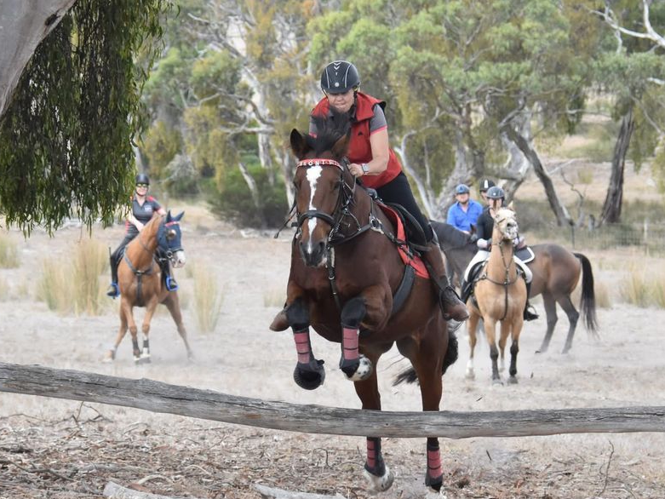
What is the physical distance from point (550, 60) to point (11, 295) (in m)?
17.4

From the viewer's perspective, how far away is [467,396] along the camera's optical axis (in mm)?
13736

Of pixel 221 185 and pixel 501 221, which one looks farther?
pixel 221 185

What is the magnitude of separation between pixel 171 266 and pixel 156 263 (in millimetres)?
239

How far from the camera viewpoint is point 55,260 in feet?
75.8

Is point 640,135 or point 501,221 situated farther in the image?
point 640,135

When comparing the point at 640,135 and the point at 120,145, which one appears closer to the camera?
the point at 120,145

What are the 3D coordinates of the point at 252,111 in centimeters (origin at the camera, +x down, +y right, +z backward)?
(-492, -285, -4111)

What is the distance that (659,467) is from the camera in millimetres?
9714

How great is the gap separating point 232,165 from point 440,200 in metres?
9.09

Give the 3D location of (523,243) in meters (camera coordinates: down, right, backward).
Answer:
(-0.08, 2.68, -16.23)

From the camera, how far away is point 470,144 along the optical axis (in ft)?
110

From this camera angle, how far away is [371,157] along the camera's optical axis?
304 inches

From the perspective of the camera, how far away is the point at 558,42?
3235 centimetres

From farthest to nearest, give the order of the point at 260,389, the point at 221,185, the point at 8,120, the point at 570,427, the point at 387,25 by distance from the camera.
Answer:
the point at 221,185
the point at 387,25
the point at 260,389
the point at 8,120
the point at 570,427

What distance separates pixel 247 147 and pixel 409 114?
767 inches

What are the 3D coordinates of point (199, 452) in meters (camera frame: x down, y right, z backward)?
(1.72, -1.12, -9.74)

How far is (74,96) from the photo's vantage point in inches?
340

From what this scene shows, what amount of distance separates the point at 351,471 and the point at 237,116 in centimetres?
3365

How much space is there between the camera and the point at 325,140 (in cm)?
712

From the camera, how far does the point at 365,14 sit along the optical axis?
3378 cm

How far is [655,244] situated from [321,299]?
1062 inches

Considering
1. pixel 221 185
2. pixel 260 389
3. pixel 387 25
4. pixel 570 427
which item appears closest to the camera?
pixel 570 427
